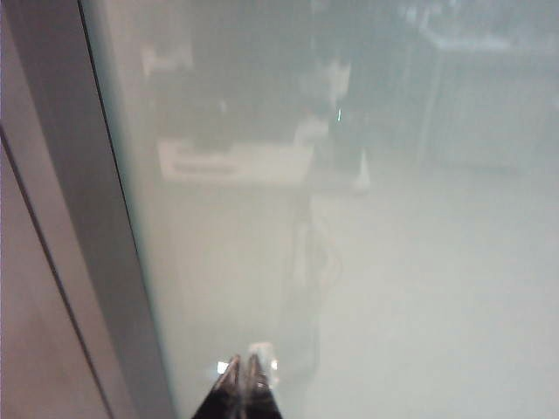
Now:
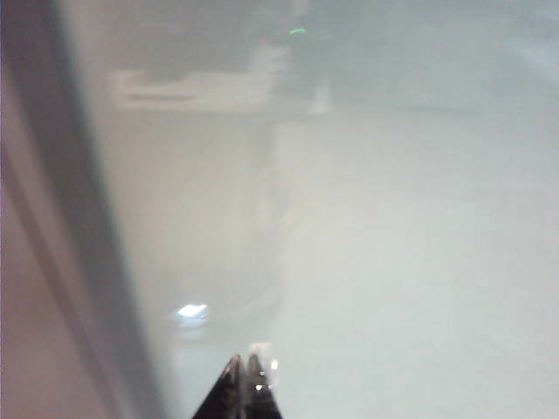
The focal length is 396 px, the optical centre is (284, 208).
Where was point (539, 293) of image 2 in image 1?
out of view
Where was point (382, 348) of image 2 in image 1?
out of view
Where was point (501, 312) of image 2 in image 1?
out of view
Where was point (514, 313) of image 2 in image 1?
out of view
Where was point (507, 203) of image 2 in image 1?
out of view
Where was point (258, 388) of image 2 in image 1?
on the gripper
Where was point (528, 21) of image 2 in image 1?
out of view
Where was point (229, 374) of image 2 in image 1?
on the gripper
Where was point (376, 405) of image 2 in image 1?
out of view
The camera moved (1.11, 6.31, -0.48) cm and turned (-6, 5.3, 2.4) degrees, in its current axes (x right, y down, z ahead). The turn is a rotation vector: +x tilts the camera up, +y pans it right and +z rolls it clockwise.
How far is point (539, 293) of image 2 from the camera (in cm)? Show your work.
In image 1: out of view, so can't triangulate
Depth: about 41.1 cm
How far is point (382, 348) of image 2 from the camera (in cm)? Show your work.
In image 1: out of view, so can't triangulate
Depth: about 48.0 cm
